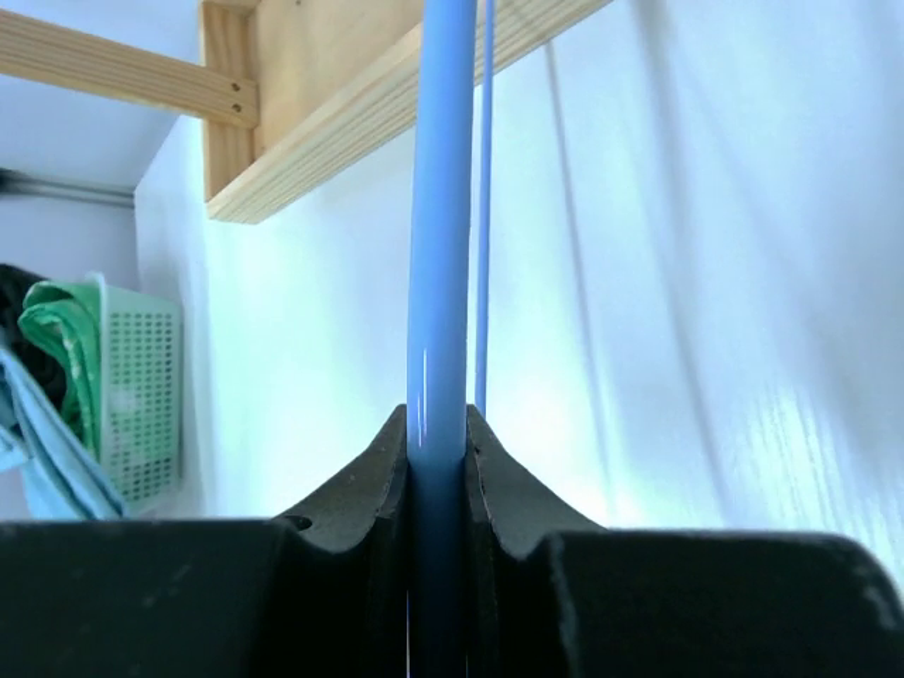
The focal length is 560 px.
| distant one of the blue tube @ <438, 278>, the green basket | The green basket |
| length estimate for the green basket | 29.0 cm |
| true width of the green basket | 9.9 cm |
